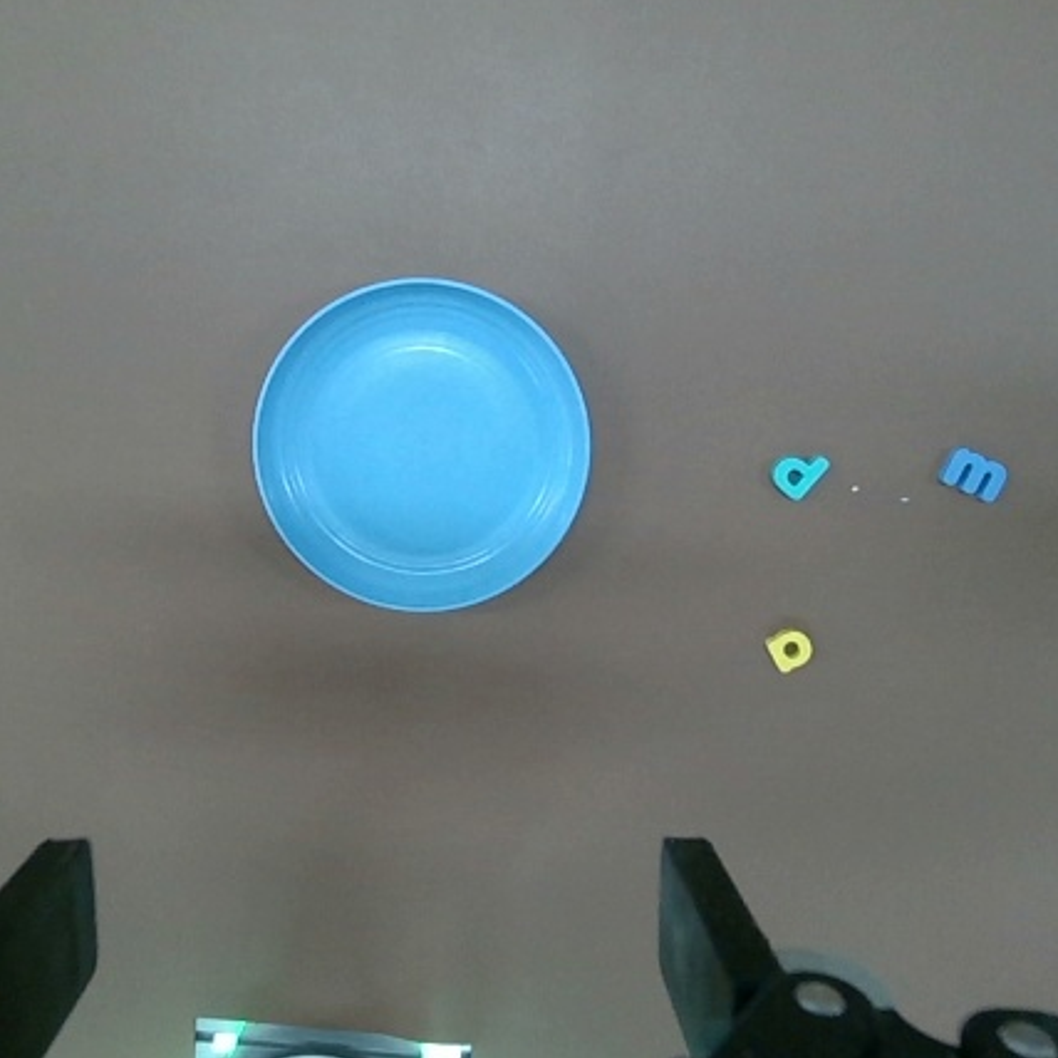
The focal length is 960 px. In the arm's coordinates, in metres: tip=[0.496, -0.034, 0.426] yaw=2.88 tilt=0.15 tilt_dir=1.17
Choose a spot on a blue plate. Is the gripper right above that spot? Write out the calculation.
Blue plate: at (419, 434)
Where the gripper would land: (436, 436)
Gap right in the image ~ -0.011 m
Gap up in the image ~ 0.001 m
Image right, in the arm's axes = (cos(yaw), sin(yaw)) = (cos(2.88), sin(2.88)) = (-0.966, 0.259)
Image up, in the arm's axes = (-sin(yaw), cos(yaw)) = (-0.259, -0.966)
Move = gap right * image right + gap up * image up = -0.011 * (-0.966, 0.259) + 0.001 * (-0.259, -0.966) = (0.010, -0.004) m
Target = tip + move = (0.496, -0.034) + (0.010, -0.004) = (0.506, -0.038) m
Distance to move = sqrt(0.010**2 + (-0.004)**2) = 0.011 m
Lined up (within 0.02 m)? 0.011 < 0.02, so yes
